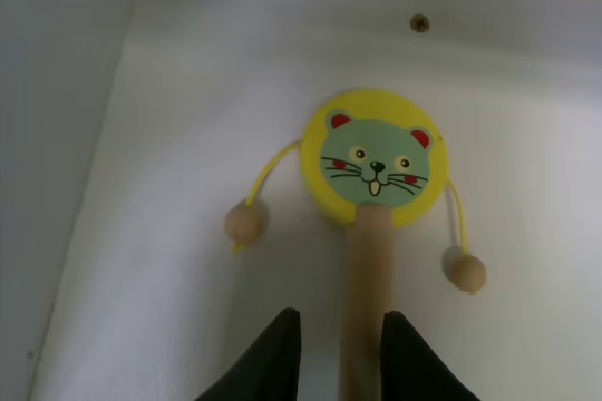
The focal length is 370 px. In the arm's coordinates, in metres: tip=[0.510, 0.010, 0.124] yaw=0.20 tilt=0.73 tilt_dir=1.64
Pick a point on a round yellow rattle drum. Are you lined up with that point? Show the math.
Round yellow rattle drum: at (370, 162)
Spot straight below the gripper: (337, 313)
Offset right in the picture ≈ 0.010 m
Offset up in the picture ≈ 0.050 m
Picture right, in the arm's axes = (cos(yaw), sin(yaw)) = (cos(0.20), sin(0.20)) = (0.980, 0.199)
Picture up, in the arm's axes = (-sin(yaw), cos(yaw)) = (-0.199, 0.980)
Move = offset right × picture right + offset up × picture up = 0.010 × (0.980, 0.199) + 0.050 × (-0.199, 0.980) = (0.000, 0.051) m
Goal = tip + move = (0.510, 0.010) + (0.000, 0.051) = (0.510, 0.061) m
Length of the move = √(0.000² + 0.051²) = 0.051 m
Lined up (within 0.02 m)? 0.051 ≥ 0.02, so no
